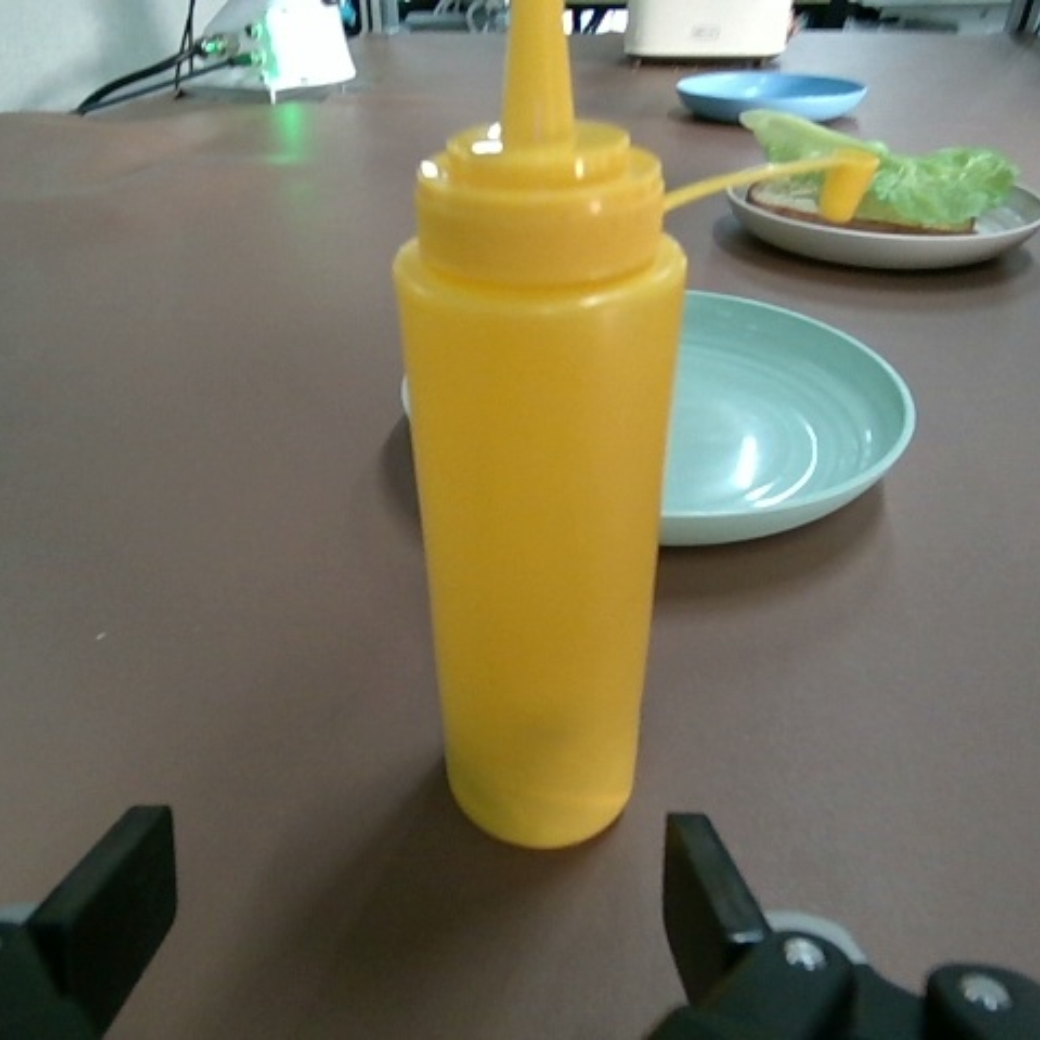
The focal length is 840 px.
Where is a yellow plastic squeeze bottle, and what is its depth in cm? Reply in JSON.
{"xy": [542, 271], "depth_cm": 11.4}
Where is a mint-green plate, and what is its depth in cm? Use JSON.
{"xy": [791, 421], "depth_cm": 34.1}
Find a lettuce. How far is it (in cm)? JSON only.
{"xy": [941, 189], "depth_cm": 51.5}
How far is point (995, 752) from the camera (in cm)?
21.6
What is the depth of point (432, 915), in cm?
18.4
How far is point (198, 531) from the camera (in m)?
0.30
